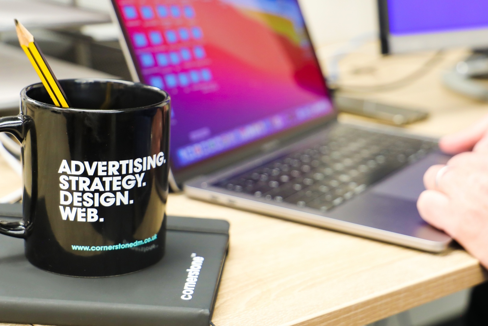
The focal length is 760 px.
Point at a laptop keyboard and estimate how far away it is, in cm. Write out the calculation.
Pixel: (330, 168)
Opposite edges: (215, 186), (433, 142)
Span in pixels = √((433 - 215)² + (186 - 142)²) = 222 px
Actual span ≈ 21.6 cm
Depth = focal length · actual span / span in pixels = 760 · 21.6 / 222 = 73.9 cm
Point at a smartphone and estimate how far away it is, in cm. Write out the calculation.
Pixel: (379, 110)
Opposite edges: (334, 100), (426, 118)
Span in pixels = √((426 - 334)² + (118 - 100)²) = 94 px
Actual span ≈ 11.8 cm
Depth = focal length · actual span / span in pixels = 760 · 11.8 / 94 = 95.4 cm
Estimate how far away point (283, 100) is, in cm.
84.2
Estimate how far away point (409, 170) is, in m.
0.745
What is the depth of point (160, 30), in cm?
73.3
